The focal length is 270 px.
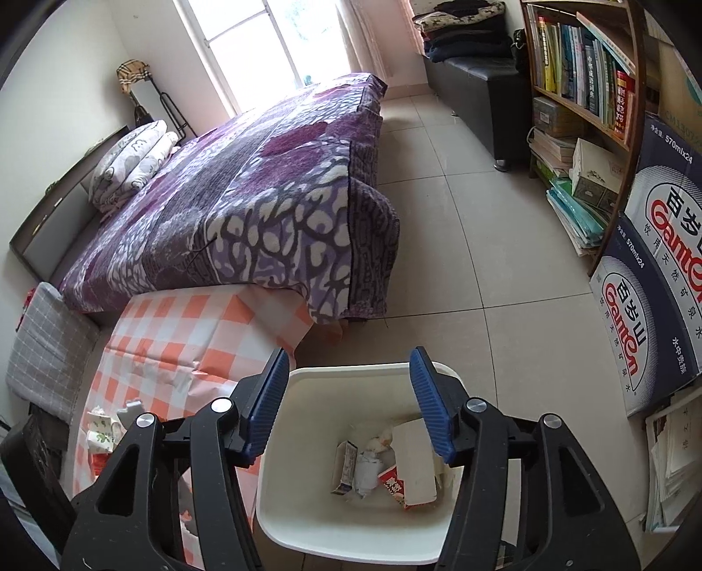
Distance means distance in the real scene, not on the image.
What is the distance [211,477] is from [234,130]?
145.4 centimetres

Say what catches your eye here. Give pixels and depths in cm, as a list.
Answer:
- purple-blanketed bed (272, 197): 42.9 cm
- white plastic trash bin (281, 496): 25.2 cm

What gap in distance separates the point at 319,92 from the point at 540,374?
134.0 cm

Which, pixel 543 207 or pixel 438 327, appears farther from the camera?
pixel 543 207

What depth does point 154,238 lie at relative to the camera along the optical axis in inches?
21.53

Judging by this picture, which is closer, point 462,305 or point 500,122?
point 462,305

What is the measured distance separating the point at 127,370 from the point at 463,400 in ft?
2.069

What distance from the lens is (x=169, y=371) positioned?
0.372 metres

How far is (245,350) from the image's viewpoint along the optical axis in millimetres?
384

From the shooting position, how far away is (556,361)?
44.4cm

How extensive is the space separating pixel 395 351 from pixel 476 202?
576 millimetres

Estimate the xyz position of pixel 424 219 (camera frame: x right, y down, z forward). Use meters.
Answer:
(0.232, -0.213, 0.820)

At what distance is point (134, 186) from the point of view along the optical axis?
1.227 m

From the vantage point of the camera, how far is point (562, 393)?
1.311 ft

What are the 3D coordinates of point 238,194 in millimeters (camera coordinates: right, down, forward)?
(-227, -187, 493)

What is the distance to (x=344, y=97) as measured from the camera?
2.581ft

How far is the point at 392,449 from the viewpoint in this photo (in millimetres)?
424

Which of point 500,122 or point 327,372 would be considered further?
point 500,122
